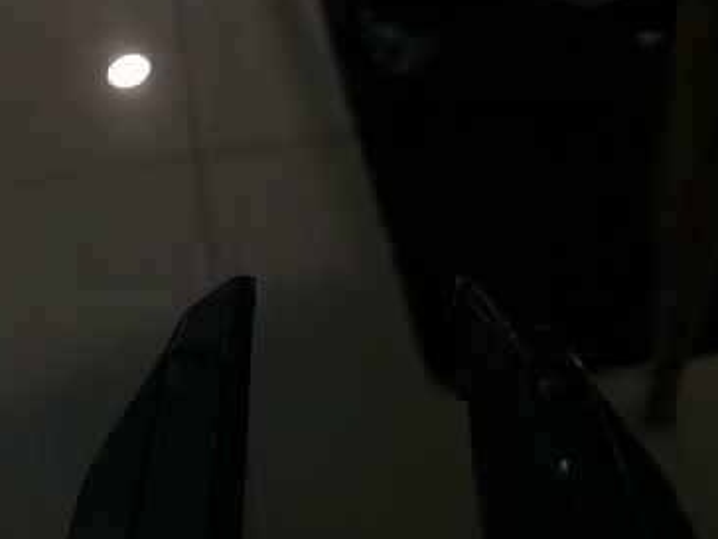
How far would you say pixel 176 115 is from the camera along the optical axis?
974 mm

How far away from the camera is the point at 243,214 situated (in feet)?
2.97

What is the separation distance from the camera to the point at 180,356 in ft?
0.28

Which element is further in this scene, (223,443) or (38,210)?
(38,210)

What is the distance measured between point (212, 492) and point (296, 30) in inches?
41.44

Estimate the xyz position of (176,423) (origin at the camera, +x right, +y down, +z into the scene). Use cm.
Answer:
(-1.8, 1.5, 7.8)

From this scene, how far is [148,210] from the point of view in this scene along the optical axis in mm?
901

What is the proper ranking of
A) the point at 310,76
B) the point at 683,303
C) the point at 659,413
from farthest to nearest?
the point at 310,76
the point at 659,413
the point at 683,303

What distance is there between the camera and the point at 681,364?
2.364 feet

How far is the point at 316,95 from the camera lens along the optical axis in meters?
1.00

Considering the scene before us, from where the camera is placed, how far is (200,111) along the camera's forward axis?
38.56 inches

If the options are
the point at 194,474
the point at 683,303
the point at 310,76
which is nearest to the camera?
the point at 194,474

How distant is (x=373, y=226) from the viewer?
2.979 ft

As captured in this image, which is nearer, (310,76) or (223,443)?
(223,443)

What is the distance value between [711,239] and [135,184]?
62.4cm

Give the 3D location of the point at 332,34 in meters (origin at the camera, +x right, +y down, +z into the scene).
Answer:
(-0.037, -0.321, 1.061)

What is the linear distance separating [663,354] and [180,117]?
61.5 cm

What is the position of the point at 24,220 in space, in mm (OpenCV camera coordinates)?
(-387, -56, 883)

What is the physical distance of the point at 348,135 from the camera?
97.1 cm

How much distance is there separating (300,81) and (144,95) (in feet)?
0.67

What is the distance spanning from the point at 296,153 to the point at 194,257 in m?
0.19

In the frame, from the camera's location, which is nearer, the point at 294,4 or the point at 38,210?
the point at 38,210

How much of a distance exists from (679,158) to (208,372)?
1.600 feet
